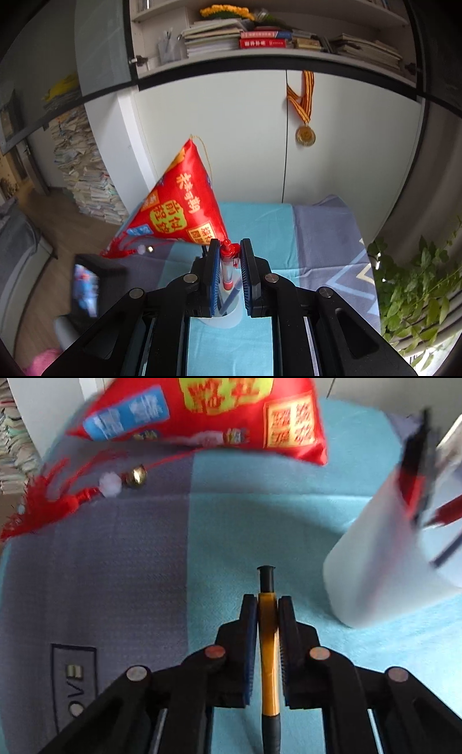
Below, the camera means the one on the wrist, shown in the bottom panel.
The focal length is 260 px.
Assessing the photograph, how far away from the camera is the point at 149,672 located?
0.248 ft

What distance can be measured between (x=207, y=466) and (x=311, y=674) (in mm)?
182

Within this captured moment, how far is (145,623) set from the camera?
0.155m

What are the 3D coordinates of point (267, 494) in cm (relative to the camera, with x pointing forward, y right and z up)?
(19.6, 2.9, 5.6)

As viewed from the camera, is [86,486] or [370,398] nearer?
[86,486]

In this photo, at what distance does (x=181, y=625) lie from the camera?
0.156m

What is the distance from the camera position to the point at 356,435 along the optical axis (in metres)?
0.239

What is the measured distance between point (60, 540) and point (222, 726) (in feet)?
0.581

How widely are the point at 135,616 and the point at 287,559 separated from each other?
0.363ft

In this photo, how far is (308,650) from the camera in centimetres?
8.4

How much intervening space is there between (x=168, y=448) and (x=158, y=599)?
0.137 meters

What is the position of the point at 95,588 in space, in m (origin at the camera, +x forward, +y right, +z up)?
(0.160, -0.096, -0.018)

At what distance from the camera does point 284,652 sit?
85mm

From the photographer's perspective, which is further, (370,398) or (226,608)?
(370,398)

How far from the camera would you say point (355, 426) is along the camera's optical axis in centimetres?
24.5

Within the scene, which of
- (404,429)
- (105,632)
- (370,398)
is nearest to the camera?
(105,632)

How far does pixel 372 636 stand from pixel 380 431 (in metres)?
0.254

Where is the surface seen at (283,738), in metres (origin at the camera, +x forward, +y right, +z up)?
(0.129, 0.027, -0.109)

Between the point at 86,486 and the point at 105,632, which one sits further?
the point at 86,486

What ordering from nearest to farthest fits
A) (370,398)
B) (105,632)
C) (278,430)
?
(105,632) → (278,430) → (370,398)

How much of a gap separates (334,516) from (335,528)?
0.011 meters

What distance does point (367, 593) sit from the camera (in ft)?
0.393

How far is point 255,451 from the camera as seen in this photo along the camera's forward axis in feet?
0.701
